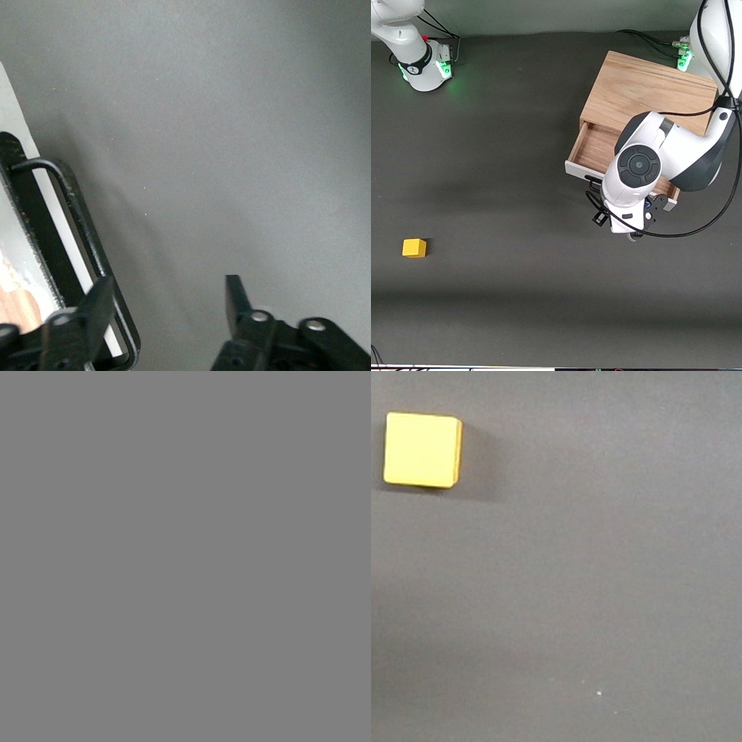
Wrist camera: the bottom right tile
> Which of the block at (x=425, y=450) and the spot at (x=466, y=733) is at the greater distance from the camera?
the spot at (x=466, y=733)
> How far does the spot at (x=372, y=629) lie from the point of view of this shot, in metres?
0.497 metres
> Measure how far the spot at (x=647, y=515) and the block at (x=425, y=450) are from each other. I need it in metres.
0.184 metres
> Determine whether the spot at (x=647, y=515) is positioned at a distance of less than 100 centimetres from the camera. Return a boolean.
true
